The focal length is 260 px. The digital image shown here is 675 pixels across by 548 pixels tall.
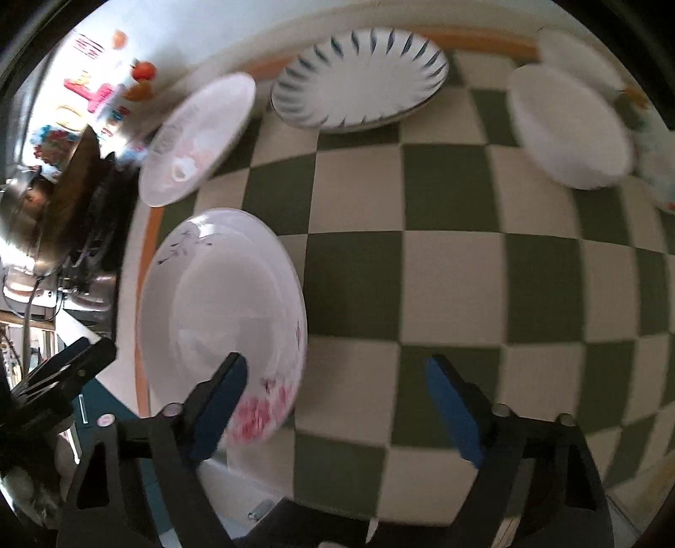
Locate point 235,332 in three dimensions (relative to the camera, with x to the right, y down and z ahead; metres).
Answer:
(-0.085, 0.040, 0.210)

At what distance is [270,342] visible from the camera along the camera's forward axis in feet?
0.64

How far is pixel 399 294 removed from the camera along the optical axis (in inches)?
6.78

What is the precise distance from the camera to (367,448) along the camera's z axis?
163 mm

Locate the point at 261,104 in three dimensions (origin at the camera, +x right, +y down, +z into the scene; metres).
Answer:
(-0.088, -0.219, 0.249)

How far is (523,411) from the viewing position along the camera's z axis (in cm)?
13.1

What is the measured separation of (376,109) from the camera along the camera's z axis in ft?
0.63

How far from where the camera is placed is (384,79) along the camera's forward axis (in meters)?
0.20

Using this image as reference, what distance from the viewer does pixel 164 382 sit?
0.22 m

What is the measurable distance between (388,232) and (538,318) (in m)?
0.13

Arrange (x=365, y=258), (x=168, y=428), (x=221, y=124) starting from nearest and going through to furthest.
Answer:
(x=168, y=428)
(x=365, y=258)
(x=221, y=124)

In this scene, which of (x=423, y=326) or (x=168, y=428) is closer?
(x=168, y=428)

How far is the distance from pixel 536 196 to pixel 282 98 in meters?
0.25

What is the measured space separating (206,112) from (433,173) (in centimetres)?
32.7

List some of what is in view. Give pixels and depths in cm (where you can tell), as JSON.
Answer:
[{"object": "checked bench", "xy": [464, 270], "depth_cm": 15.9}, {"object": "white bowl", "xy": [570, 131]}, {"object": "blue-striped plate", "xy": [359, 84], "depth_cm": 20.7}]

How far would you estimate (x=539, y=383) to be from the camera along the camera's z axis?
0.13m

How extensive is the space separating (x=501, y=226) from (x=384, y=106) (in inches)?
5.74

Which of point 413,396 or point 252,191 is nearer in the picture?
point 413,396
